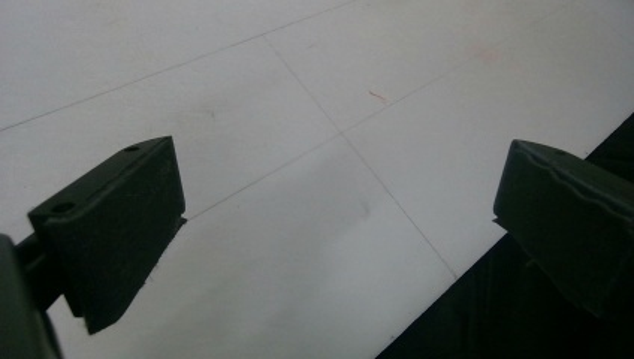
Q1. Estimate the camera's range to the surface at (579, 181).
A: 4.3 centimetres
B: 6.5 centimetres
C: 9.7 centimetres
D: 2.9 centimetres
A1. B

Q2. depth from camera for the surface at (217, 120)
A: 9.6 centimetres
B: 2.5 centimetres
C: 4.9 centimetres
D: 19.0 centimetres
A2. D

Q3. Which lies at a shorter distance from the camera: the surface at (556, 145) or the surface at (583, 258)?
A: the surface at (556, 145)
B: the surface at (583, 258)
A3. B

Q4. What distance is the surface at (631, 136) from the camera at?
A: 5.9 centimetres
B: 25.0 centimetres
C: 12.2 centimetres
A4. B

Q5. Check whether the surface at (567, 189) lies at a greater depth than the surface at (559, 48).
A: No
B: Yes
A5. A

